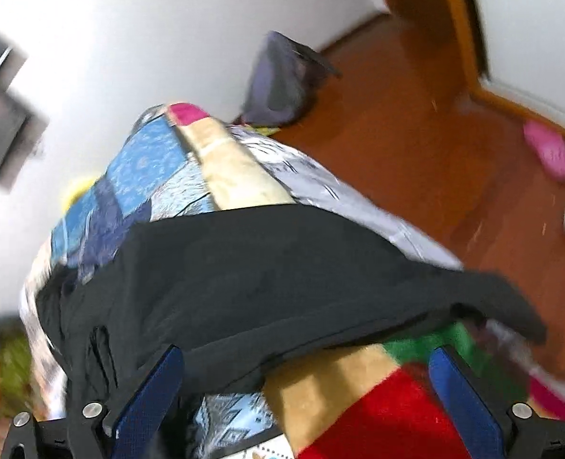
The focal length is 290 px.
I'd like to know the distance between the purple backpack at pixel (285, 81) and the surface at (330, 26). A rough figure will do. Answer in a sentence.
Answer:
The segment joining the purple backpack at pixel (285, 81) and the surface at (330, 26) has a length of 70 cm.
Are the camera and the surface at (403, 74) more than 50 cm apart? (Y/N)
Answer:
Y
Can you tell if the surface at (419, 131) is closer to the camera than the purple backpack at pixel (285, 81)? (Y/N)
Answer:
Y
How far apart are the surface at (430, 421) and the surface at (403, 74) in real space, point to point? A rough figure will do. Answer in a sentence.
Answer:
A straight line from the surface at (430, 421) to the surface at (403, 74) would be 140 cm long.
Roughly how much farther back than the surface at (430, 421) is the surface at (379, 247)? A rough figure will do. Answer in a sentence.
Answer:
With the surface at (430, 421) set to zero depth, the surface at (379, 247) sits at 12 cm.
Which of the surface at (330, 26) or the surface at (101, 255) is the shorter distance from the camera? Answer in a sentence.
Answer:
Measured from the camera, the closer of the surface at (330, 26) and the surface at (101, 255) is the surface at (101, 255).
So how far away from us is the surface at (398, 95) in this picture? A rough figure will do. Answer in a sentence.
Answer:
By my estimate, the surface at (398, 95) is 108 cm from the camera.
